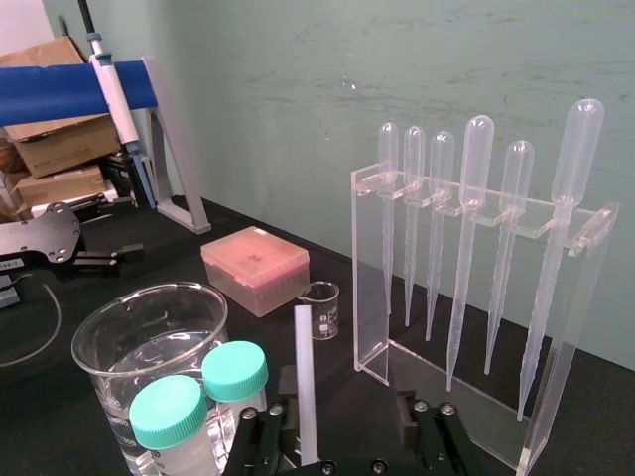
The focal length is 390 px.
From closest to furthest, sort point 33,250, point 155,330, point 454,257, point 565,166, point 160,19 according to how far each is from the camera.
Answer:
point 565,166, point 155,330, point 33,250, point 454,257, point 160,19

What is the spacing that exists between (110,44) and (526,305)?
69.34 inches

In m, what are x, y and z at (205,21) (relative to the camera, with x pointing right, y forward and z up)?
(-0.309, 1.036, 0.597)

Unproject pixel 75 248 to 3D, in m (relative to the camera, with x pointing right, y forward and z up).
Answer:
(-0.223, 0.352, -0.004)

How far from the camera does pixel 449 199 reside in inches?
9.46

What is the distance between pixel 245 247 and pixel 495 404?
1.036ft

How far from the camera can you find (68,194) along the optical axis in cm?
156.4

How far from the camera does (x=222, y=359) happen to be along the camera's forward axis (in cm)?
20.9

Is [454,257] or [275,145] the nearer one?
[454,257]

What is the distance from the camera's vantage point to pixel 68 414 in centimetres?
33.5

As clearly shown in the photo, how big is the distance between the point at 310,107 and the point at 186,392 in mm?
777

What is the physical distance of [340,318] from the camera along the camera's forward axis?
43.1 cm

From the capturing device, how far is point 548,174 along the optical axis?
1.857ft

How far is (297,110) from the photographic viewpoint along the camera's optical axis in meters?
0.905

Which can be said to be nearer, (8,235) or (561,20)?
(8,235)

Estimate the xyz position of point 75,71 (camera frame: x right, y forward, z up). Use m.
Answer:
(-0.330, 0.521, 0.232)

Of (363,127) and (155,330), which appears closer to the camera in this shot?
(155,330)

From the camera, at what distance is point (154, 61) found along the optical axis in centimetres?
58.6

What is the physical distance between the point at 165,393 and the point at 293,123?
2.700 feet

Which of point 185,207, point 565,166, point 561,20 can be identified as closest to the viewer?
point 565,166

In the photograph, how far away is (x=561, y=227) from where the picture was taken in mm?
202

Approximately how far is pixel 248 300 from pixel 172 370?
223mm

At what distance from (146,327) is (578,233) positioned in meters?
0.280
